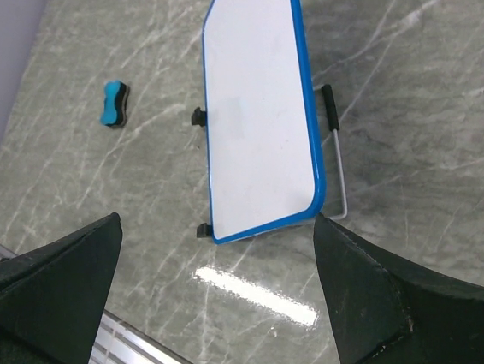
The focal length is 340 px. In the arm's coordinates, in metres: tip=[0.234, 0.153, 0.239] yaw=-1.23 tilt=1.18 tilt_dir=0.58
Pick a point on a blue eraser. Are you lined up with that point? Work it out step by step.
Blue eraser: at (116, 92)
Going straight down, the gripper lands at: (337, 247)
Gap right in the picture ≈ -0.310 m
Gap up in the picture ≈ 0.242 m
Picture right, in the arm's axes = (cos(yaw), sin(yaw)) = (cos(-1.23), sin(-1.23)) = (0.334, -0.942)
Picture up, in the arm's axes = (-sin(yaw), cos(yaw)) = (0.942, 0.334)
Move = gap right × picture right + gap up × picture up = -0.310 × (0.334, -0.942) + 0.242 × (0.942, 0.334) = (0.124, 0.373) m
Target = tip + move = (0.234, 0.153) + (0.124, 0.373) = (0.358, 0.526) m
Distance to move = √(0.124² + 0.373²) = 0.393 m
Lined up (within 0.02 m)? 0.393 ≥ 0.02, so no
